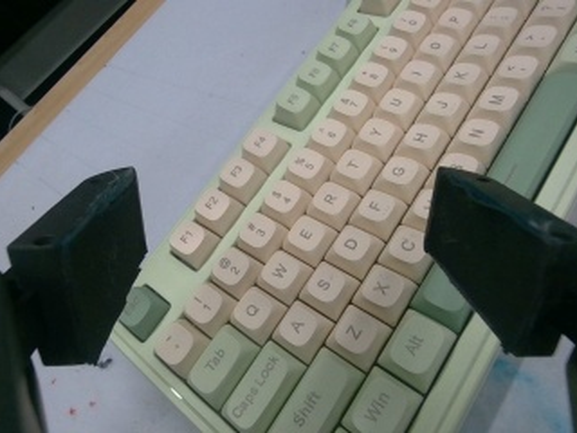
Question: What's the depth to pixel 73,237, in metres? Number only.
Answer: 0.069

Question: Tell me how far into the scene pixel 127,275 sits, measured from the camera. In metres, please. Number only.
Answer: 0.092

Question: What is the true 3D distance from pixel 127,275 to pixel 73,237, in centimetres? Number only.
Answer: 2.5

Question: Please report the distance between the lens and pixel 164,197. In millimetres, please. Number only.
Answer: 246

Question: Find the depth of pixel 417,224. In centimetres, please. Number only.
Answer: 15.3

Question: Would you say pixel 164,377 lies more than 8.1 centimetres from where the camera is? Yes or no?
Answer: Yes

